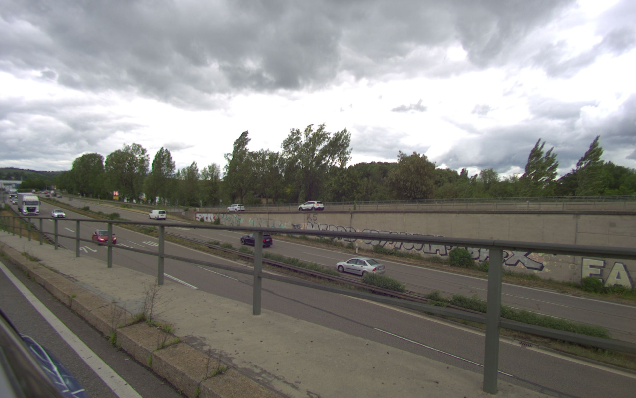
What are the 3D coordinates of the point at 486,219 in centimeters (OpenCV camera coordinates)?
(1614, 197, 3076)

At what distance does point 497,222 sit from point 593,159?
1356 centimetres

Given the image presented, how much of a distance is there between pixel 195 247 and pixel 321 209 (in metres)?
18.8

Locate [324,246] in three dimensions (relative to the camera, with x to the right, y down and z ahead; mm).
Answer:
(1454, 6074, 42085)

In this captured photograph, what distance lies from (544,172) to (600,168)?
188 inches

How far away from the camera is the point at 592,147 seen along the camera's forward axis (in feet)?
112

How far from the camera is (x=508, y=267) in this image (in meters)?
29.5

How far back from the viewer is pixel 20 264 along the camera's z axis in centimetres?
804

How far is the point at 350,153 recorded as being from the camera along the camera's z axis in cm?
7021

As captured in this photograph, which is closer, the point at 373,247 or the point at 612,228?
the point at 612,228

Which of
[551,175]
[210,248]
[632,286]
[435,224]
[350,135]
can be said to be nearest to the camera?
[632,286]

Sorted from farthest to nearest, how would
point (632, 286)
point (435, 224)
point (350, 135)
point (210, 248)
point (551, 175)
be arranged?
point (350, 135)
point (551, 175)
point (210, 248)
point (435, 224)
point (632, 286)

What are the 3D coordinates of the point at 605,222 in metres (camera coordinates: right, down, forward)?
(22.33, 1.79, 25.26)

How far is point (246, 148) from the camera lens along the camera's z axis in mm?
73344

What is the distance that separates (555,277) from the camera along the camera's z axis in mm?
27240

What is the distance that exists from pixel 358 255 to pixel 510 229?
1518cm

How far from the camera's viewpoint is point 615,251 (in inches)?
977

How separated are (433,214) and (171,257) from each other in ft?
87.6

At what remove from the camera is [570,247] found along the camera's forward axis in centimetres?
2659

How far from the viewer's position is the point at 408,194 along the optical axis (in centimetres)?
4549

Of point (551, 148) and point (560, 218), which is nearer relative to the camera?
point (560, 218)

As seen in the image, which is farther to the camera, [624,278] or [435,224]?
[435,224]

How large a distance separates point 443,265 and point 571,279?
32.7 ft
